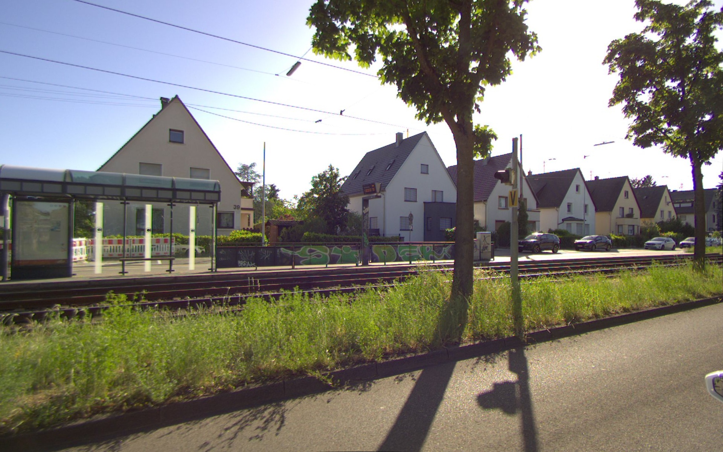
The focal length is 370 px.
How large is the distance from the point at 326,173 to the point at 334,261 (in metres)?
21.1

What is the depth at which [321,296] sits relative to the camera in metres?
9.08

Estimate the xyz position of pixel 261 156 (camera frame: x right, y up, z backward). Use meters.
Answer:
(-6.54, 4.42, -23.68)

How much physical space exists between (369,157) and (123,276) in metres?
36.0

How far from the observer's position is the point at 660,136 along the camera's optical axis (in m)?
11.7

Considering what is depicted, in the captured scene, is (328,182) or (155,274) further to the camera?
(328,182)

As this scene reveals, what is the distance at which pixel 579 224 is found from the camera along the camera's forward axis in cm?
5098

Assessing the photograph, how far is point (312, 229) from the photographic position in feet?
93.4

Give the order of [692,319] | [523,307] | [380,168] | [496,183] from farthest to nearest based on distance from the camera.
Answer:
1. [496,183]
2. [380,168]
3. [692,319]
4. [523,307]

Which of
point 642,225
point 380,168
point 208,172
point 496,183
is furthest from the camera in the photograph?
point 642,225

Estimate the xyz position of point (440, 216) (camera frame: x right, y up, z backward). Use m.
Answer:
(7.76, 1.16, -37.82)

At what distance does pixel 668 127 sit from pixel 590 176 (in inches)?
2359

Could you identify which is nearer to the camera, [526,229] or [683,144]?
[683,144]

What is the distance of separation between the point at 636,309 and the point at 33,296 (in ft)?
42.5

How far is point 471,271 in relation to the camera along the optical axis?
647 cm

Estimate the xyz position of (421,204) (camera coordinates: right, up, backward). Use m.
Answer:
(5.90, 2.39, -38.07)

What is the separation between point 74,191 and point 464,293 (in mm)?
10371

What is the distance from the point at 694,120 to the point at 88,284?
17.4 meters

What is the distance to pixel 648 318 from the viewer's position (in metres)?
6.46

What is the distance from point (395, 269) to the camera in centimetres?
1463

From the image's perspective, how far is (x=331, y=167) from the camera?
3571cm

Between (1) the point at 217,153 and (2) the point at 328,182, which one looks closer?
(1) the point at 217,153

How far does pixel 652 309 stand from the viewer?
23.1ft
